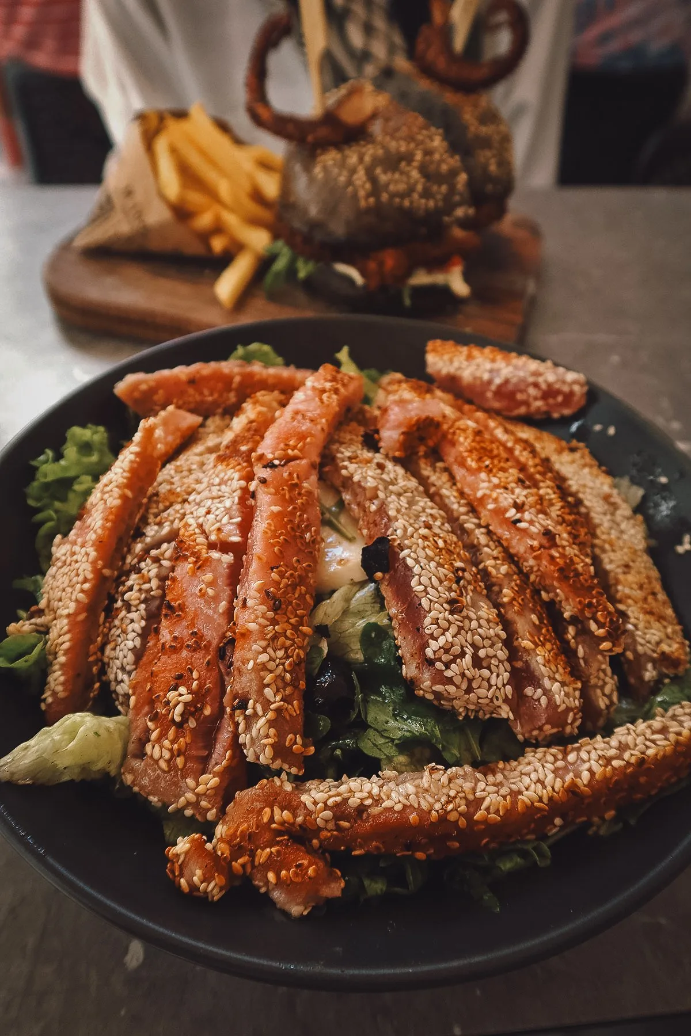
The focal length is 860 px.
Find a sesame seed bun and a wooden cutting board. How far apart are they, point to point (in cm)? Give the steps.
Sesame seed bun: at (376, 186), depth ≈ 40.0 cm
Wooden cutting board: at (197, 309), depth ≈ 44.3 cm
Difference across the image ≈ 10.2 cm
Depth difference = 44.3 - 40.0 = 4.3 cm
Distance = √(difference across the image² + depth difference²) = √(10.2² + 4.3²) = 11.1 cm
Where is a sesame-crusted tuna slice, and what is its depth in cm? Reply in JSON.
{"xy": [197, 638], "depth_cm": 25.6}
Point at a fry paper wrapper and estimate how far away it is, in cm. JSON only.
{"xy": [136, 203], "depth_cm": 45.9}
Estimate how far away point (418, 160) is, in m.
0.404
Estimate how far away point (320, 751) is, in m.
0.262
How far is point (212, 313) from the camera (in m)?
0.440
